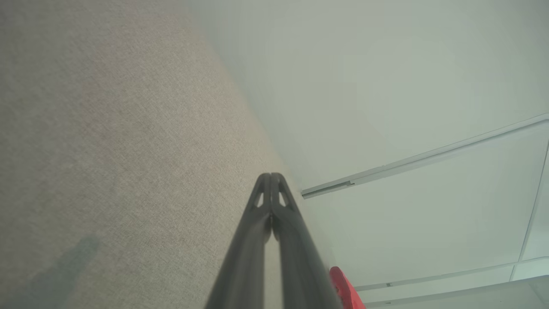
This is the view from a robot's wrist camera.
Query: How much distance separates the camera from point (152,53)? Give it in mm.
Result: 228 mm.
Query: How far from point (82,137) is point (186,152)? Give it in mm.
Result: 93 mm.
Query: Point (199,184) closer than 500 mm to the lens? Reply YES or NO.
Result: YES.
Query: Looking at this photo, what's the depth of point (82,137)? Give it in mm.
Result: 143 mm.
